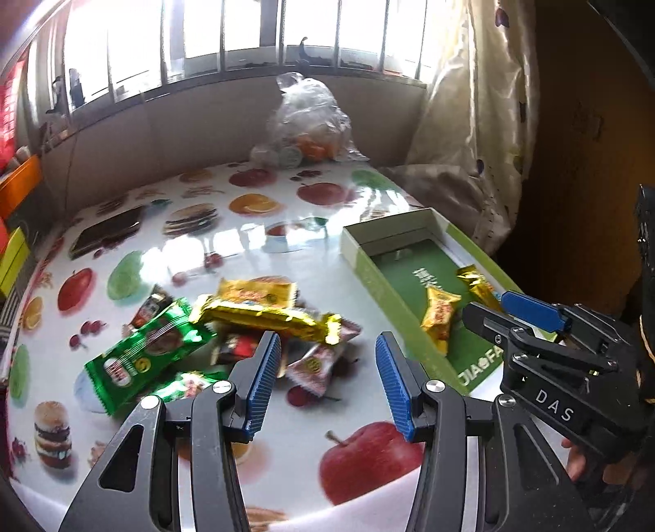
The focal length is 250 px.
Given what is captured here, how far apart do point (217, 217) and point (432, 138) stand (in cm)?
63.9

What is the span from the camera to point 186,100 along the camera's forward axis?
39.6cm

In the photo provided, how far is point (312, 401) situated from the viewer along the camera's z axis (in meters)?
0.183

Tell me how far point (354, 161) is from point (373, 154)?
0.652 ft

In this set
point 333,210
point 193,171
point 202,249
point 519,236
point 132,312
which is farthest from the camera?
point 519,236

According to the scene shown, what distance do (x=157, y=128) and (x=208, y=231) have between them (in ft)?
1.173

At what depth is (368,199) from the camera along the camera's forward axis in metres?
0.403

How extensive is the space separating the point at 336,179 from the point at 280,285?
0.942 ft

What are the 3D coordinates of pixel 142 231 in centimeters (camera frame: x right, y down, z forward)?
(-29.5, -7.0, 32.4)

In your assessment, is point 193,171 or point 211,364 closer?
point 211,364

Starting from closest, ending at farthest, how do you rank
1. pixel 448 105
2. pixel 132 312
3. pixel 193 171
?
pixel 132 312 → pixel 193 171 → pixel 448 105

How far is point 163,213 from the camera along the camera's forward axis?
14.19 inches

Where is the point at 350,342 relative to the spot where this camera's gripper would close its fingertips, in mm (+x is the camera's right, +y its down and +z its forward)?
(22, 27, 91)

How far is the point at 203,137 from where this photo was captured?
46.9 centimetres

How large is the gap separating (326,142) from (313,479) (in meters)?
0.518

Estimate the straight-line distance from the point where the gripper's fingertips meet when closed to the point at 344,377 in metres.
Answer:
0.086

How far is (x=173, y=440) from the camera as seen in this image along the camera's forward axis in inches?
2.37

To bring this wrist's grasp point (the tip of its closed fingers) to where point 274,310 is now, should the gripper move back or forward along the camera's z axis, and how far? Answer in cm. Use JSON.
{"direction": "forward", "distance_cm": 7.5}

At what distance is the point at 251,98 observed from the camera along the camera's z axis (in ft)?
1.499

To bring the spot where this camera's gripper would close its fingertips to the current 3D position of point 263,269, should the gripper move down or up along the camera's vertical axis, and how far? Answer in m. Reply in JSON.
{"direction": "up", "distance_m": 0.041}

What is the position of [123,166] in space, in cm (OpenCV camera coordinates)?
(-47.7, -25.5, 40.6)

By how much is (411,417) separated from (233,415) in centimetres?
5.7

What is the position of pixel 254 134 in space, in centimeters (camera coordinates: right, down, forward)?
(-17.0, -33.3, 51.5)

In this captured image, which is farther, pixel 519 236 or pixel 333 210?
pixel 519 236

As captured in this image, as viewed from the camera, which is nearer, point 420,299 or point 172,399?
point 172,399

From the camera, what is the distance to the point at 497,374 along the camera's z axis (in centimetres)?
19.3

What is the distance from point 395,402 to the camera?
0.082 metres
